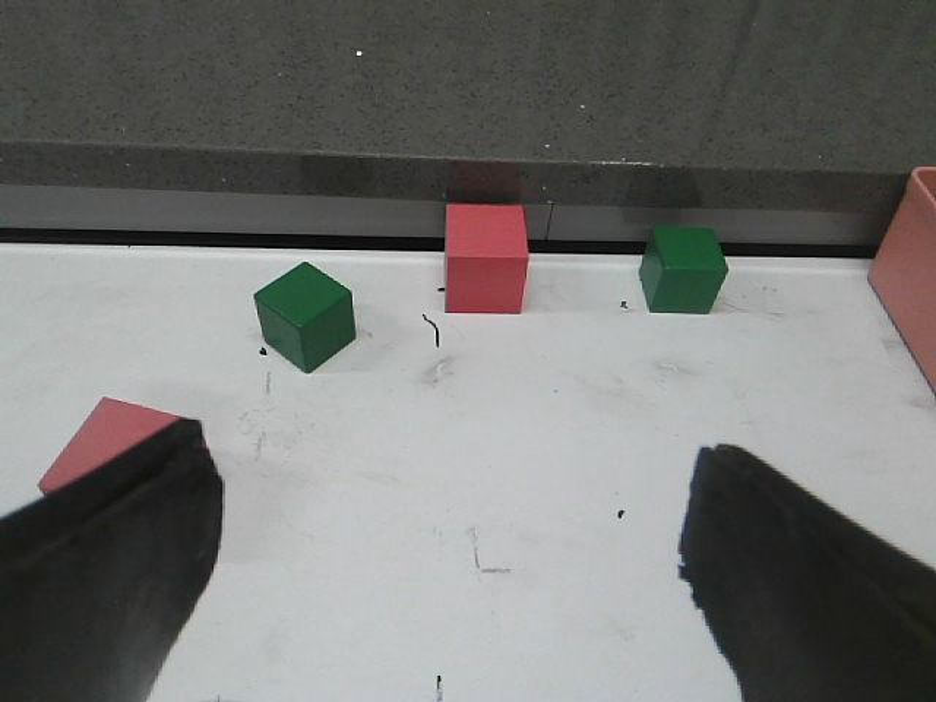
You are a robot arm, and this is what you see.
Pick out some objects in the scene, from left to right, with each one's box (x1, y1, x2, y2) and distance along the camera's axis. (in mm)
1. green cube: [254, 263, 355, 373], 479 mm
2. red cube: [446, 203, 529, 313], 512 mm
3. green cube: [641, 227, 728, 314], 530 mm

